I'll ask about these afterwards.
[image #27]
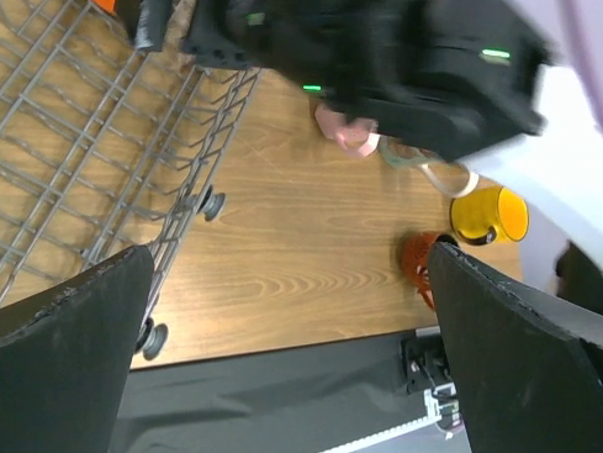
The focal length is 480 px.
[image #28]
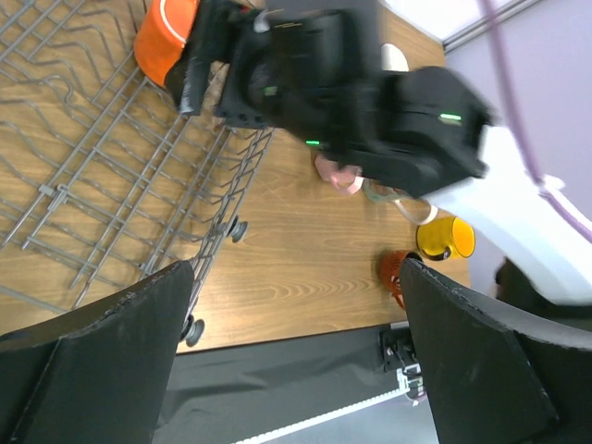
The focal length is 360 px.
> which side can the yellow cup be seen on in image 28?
Right.
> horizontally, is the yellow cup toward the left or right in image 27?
Right.
